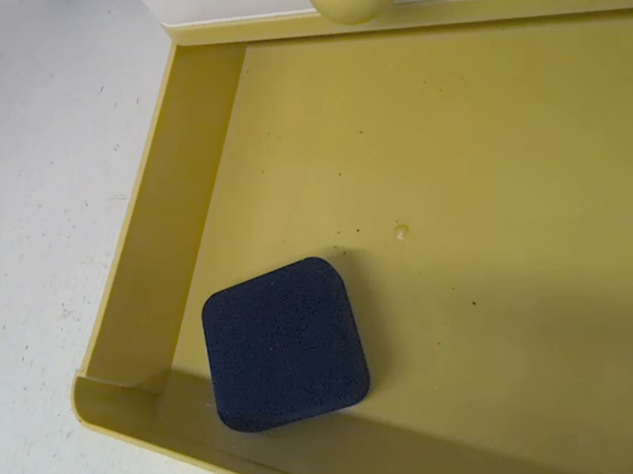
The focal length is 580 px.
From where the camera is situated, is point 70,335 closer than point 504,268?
No

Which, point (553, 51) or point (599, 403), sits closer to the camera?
point (599, 403)

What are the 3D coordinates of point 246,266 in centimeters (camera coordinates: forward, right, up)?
(26.0, -3.2, -1.3)

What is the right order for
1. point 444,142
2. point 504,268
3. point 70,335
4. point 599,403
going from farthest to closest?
1. point 70,335
2. point 444,142
3. point 504,268
4. point 599,403

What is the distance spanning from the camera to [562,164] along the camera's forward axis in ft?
0.780

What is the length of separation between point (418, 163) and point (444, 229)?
1.14 inches

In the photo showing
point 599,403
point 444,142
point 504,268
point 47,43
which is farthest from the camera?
point 47,43

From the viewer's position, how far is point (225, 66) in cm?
27.9

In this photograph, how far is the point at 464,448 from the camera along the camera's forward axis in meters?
0.215

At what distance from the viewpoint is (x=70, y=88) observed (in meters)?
0.341

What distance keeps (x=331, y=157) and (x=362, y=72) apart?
0.041 meters

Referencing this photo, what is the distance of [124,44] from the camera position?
0.339 m

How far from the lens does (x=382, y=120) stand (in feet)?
0.866

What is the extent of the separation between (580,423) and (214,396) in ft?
0.398

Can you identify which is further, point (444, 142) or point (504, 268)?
point (444, 142)

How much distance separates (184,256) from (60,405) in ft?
0.319

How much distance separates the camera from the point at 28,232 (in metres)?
0.312

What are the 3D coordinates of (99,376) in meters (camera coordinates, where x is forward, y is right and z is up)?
(0.212, -0.084, -0.051)

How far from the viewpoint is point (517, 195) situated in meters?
0.238

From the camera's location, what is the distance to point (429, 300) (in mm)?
234

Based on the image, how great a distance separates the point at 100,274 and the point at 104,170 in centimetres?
5.9

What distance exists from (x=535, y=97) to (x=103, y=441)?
227 mm

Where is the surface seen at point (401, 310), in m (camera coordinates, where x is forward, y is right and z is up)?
(0.236, 0.030, -0.026)
